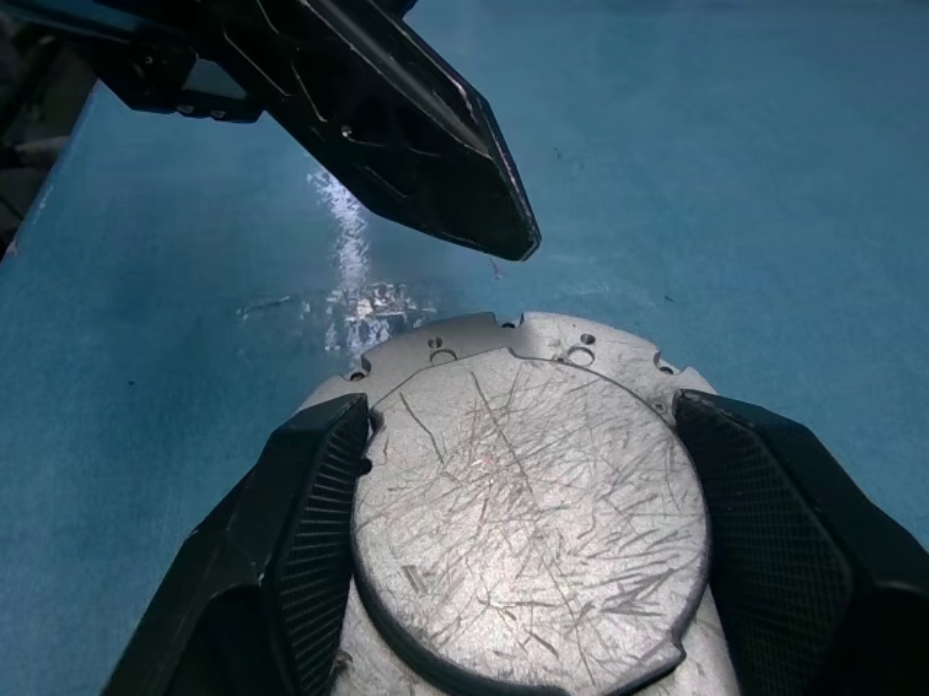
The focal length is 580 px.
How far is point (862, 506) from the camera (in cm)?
6.5
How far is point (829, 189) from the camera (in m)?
0.26
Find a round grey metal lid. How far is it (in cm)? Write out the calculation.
Position in the image: (530, 515)
Endpoints: (354, 517), (705, 527)
Span in the image = sqrt((705 - 354)^2 + (527 - 517)^2) = 351 px
Real span: about 5.1 cm
Depth = focal length * real span / span in the image = 580 * 5.1 / 351 = 8.4 cm
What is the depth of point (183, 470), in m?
0.15
